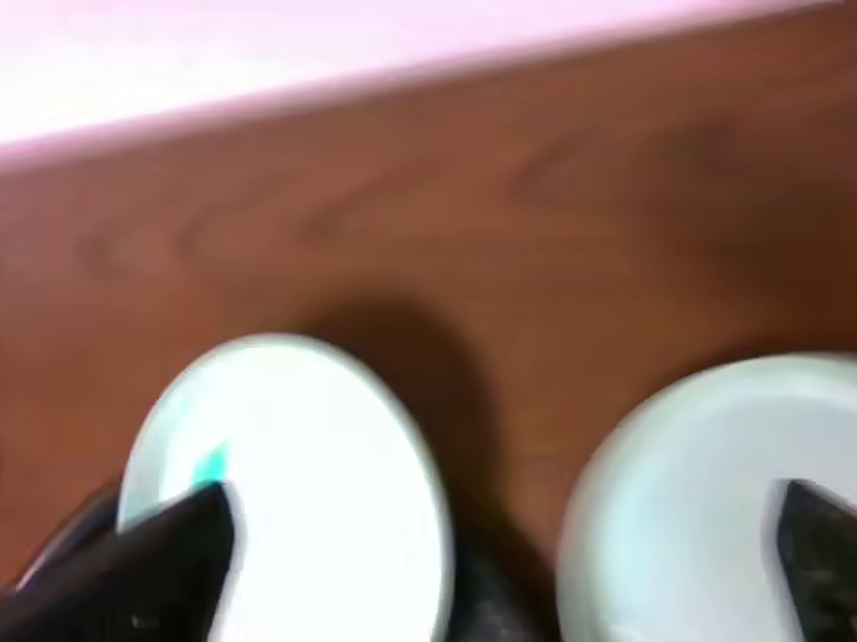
Q1. What lateral offset separates the smeared plate at pixel (x=288, y=482) from the gripper's fingertips?
A1. left 10.3 cm

Q2. Along the approach direction, how far is the smeared plate at pixel (x=288, y=482) past the fingertips?
A2. approximately 15.2 cm

